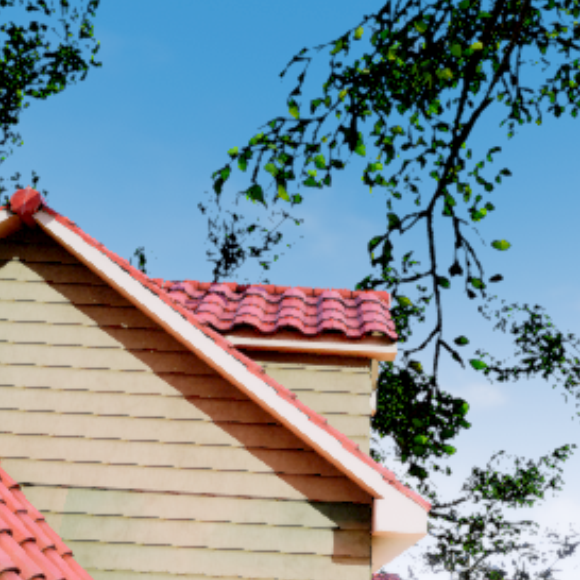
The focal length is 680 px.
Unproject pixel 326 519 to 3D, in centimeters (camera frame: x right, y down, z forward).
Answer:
(36, 228, 652)

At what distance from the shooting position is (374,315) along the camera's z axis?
816 centimetres

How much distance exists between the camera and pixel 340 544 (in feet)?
21.0

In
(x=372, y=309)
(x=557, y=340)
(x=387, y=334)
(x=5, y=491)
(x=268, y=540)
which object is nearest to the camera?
(x=5, y=491)

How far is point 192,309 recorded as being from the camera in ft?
27.7

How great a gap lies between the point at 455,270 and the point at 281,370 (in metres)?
4.03

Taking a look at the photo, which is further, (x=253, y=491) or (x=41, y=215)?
(x=41, y=215)

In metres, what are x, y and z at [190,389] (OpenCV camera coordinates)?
(-1.04, 1.09, 7.14)

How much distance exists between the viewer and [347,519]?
6522 mm

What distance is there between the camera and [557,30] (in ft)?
49.8

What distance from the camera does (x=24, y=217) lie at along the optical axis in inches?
309

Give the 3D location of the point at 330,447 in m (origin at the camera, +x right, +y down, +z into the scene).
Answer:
(0.41, 1.57, 6.58)

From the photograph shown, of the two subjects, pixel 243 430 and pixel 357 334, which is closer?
pixel 243 430

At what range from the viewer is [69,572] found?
5.57m

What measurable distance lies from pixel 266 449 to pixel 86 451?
1.83 metres

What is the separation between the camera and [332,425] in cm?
742

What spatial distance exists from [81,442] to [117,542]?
1.08m

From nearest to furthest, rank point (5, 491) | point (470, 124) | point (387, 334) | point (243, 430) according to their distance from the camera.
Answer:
point (5, 491) < point (243, 430) < point (387, 334) < point (470, 124)

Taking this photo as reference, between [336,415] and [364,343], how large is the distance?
0.88 metres

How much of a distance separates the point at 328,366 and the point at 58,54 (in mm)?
21962

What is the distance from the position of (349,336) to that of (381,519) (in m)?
2.17

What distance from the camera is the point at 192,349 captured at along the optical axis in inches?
287

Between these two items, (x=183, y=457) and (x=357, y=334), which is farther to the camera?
(x=357, y=334)
